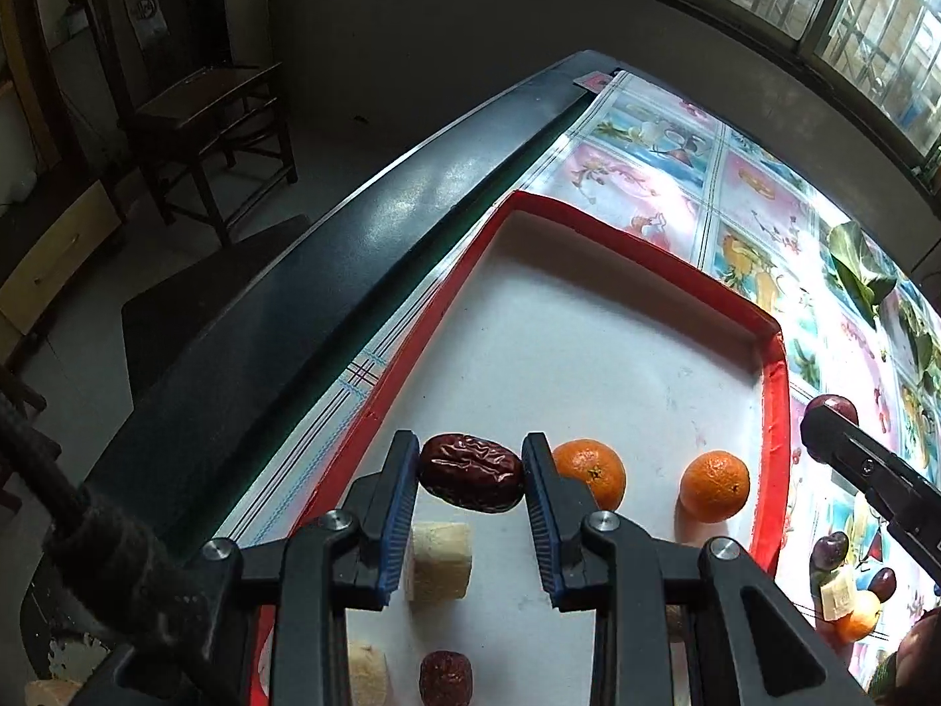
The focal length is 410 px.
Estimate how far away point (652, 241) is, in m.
0.271
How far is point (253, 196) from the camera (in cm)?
119.9
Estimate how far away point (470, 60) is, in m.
1.139
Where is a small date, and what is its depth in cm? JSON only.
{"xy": [469, 471], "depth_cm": 11.0}
